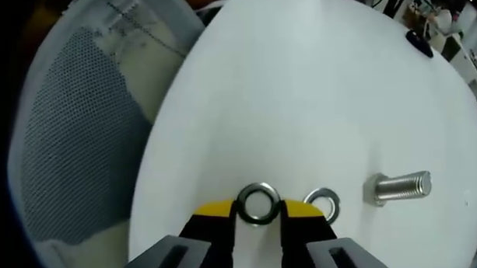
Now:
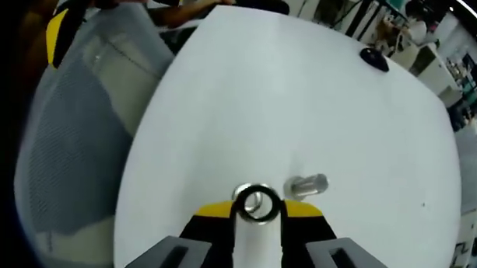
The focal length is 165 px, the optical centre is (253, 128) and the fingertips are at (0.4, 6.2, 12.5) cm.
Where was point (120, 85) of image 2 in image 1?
[140, 66]
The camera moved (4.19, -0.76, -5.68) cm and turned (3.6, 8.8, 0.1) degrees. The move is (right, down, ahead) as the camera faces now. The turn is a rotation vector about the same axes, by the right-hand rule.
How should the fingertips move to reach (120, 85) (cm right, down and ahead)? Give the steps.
In image 1: (140, 66)
Lens distortion: too large to triangulate
Depth ≈ 19.7 cm
Right of the camera ≈ -21.7 cm
Down from the camera ≈ -7.1 cm
From the fingertips = (right, down, depth) − fingertips = (-21.7, -7.1, 19.7) − (0.4, 6.2, 12.5) = (-22.1, -13.3, 7.2) cm
Is that point where the fingertips would close? no
